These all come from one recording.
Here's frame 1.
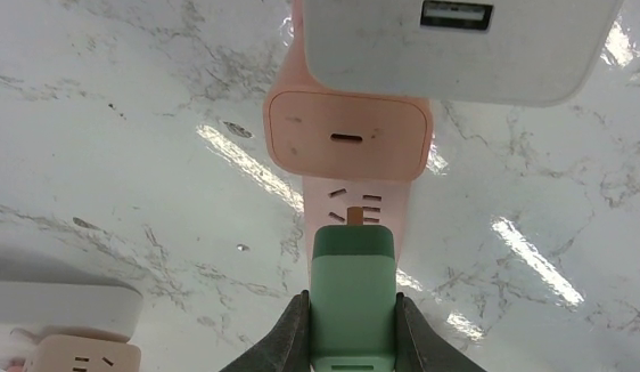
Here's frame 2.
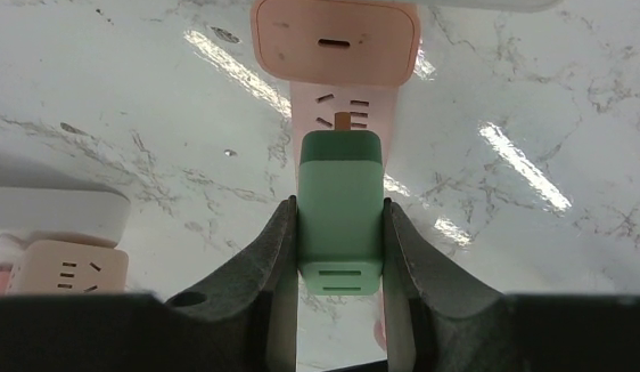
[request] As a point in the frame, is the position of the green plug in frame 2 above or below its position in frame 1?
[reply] above
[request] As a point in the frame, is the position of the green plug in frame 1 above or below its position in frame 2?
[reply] below
